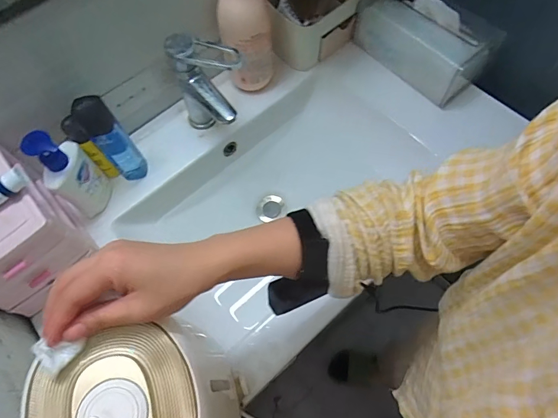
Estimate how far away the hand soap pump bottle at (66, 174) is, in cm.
55.2
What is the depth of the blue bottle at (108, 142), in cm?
57.4
